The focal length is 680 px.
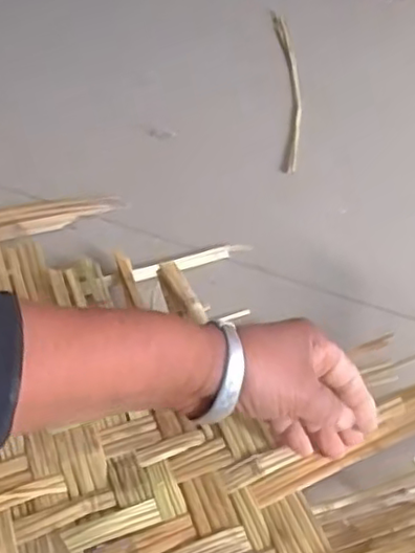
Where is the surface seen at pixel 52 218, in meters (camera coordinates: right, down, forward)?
(-0.155, -0.056, 0.708)

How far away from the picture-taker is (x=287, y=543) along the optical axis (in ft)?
1.366

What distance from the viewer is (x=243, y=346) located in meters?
0.379

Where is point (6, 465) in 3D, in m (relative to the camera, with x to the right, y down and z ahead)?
(-0.147, 0.140, 0.498)

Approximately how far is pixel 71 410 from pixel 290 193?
43.4cm

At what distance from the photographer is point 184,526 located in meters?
0.442

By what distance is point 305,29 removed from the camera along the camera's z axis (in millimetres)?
940

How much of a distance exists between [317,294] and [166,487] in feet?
0.788

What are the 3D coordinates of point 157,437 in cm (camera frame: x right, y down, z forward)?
(-3.7, 12.0, 49.6)

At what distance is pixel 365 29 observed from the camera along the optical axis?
3.044 feet

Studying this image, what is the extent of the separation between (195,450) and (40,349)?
7.53 inches

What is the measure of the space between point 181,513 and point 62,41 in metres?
1.333

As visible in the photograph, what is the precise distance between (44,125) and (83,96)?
7.22 inches

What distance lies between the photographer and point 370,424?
0.431m

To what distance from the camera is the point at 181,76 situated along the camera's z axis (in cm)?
134.7

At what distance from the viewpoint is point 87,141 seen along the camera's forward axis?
1777mm

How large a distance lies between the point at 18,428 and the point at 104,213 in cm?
40.2

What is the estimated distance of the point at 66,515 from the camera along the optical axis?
46.3cm
